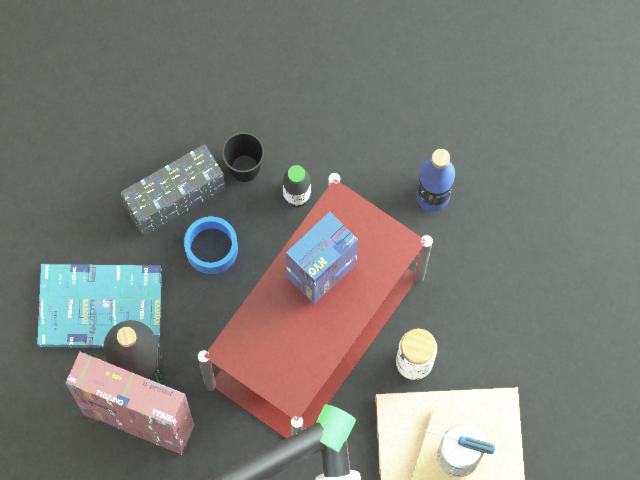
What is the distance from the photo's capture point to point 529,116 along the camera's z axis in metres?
3.779

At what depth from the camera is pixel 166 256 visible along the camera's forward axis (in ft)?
12.158

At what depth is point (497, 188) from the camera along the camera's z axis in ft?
12.279

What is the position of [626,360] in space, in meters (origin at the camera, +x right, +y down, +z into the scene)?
(0.540, 0.212, 3.662)

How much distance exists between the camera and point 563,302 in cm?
368.9

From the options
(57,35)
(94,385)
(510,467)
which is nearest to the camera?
(94,385)

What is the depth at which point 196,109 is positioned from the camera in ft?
12.395

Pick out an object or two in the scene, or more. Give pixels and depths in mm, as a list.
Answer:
- jar (416,354): 3521 mm

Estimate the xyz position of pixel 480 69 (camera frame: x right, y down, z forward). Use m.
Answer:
(0.293, -0.312, 3.802)

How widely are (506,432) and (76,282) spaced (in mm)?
799

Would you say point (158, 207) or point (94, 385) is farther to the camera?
point (158, 207)

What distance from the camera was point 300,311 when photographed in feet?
11.242

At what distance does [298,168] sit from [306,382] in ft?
1.374

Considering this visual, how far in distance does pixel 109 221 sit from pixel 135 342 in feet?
1.364

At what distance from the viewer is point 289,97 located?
3.785m

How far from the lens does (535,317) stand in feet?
12.077

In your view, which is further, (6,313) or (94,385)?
(6,313)

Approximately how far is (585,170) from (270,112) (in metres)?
0.579
